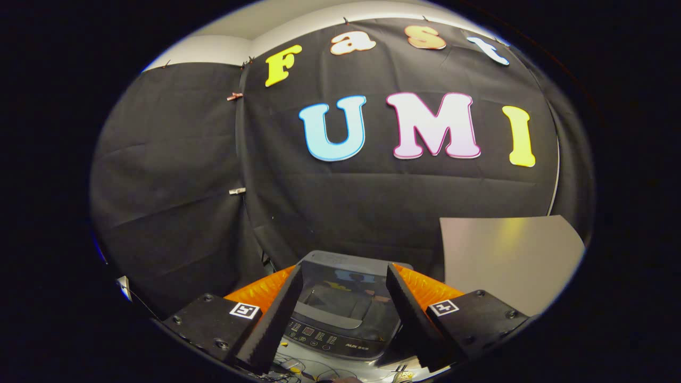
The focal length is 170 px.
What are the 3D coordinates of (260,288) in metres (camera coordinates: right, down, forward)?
(-0.059, 0.072, 0.096)

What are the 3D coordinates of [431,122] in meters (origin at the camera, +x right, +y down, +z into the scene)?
(0.326, -0.332, 0.544)

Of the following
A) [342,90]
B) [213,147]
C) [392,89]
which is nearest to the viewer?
[392,89]

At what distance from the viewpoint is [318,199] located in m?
0.85

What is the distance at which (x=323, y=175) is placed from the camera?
0.80m

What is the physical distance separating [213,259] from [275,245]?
1.513ft

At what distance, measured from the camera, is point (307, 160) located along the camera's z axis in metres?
0.80

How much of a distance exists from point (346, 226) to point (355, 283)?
1.274 feet

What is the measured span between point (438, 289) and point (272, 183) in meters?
0.99

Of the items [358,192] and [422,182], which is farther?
[358,192]

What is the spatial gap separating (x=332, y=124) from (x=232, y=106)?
76.1 centimetres

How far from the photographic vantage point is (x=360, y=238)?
2.691 feet

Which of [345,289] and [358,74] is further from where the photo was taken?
[358,74]

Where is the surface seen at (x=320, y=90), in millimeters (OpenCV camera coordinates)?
(-115, -579, 659)

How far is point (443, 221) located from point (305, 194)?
69.0 cm

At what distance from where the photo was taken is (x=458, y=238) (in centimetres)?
24.9

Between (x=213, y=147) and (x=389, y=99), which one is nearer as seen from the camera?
(x=389, y=99)

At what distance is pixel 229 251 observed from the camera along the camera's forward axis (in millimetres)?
905

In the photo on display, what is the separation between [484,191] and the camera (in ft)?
1.74

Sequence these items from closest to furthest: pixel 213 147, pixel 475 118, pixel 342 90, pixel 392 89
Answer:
1. pixel 475 118
2. pixel 392 89
3. pixel 342 90
4. pixel 213 147

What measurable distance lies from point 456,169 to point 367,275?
1.757 ft

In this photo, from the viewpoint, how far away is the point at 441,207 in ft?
2.06

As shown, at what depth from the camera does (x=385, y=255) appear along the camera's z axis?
0.79m
